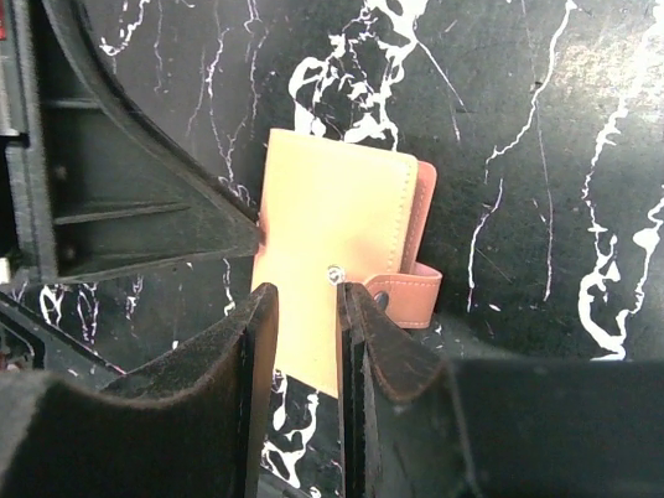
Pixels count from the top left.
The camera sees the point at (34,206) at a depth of 6.3 inches.
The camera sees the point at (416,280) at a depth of 7.4 inches.
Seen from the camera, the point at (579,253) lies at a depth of 6.8 inches.
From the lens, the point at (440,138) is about 7.5 inches away.
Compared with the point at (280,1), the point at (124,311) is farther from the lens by 3.8 inches.
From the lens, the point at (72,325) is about 13.8 inches away.
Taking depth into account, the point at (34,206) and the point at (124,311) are 6.5 inches apart.
